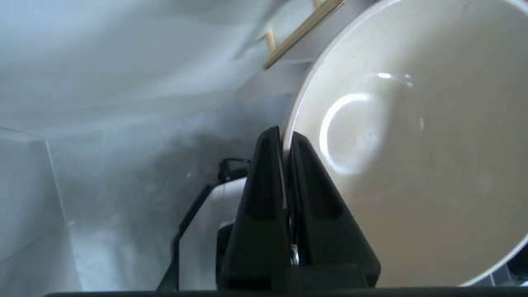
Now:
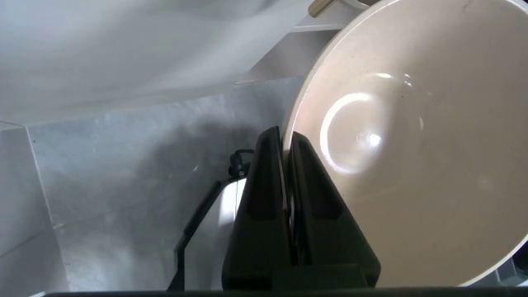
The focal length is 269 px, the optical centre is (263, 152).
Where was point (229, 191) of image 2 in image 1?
[217, 193]
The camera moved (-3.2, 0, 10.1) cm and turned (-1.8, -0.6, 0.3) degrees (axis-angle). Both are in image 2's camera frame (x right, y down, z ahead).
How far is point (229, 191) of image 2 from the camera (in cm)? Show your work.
Same point in image 1: (217, 193)
Lens distortion: small
Corrected for the turn = (217, 193) rotated by (1.8, 0.6, -0.3) degrees = (220, 185)
Parallax in x = 220 - 229 = -9 px, too small to triangulate
Depth by eye ≈ 50.0 cm
